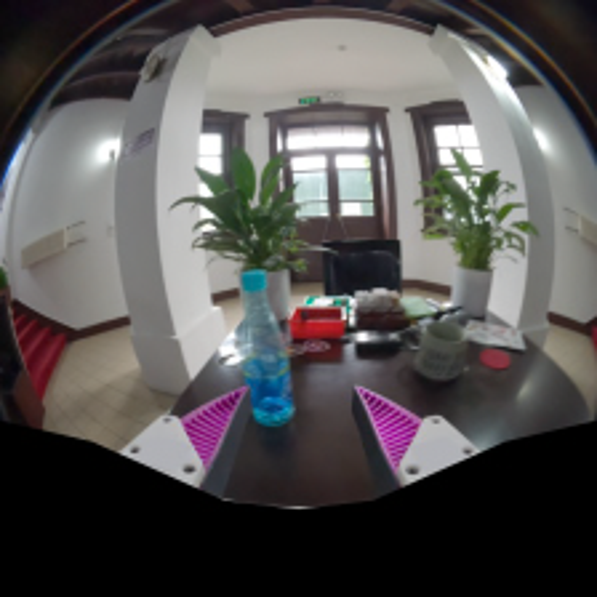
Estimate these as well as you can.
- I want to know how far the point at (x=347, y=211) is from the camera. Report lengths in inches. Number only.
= 161.9
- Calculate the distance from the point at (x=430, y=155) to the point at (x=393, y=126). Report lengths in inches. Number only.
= 34.9
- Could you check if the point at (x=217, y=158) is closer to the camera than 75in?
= nope
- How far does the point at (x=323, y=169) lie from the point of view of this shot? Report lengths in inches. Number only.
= 153.5
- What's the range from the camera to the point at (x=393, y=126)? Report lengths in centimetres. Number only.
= 318.8
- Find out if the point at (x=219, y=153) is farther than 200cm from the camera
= yep
